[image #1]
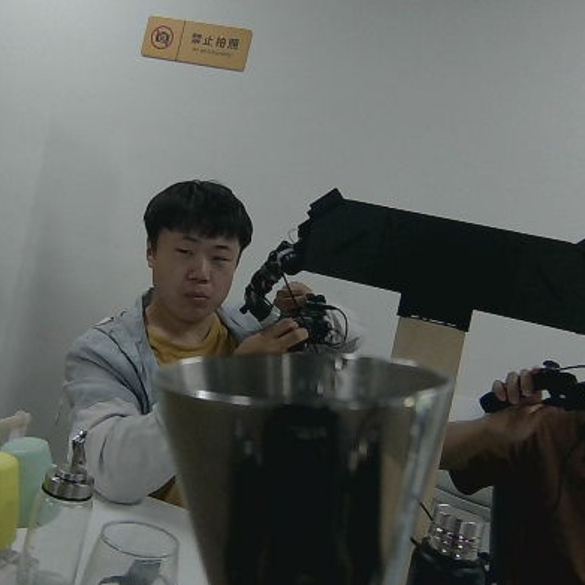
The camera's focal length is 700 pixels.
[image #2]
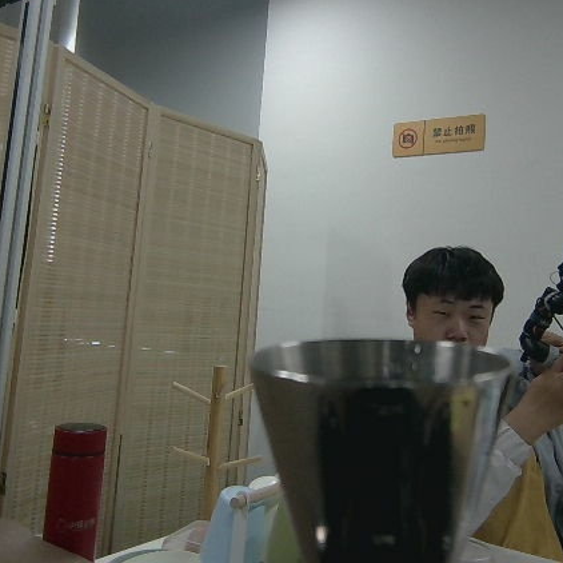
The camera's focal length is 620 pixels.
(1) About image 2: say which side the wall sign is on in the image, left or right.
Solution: Right.
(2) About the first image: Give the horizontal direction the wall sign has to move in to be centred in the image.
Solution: Right.
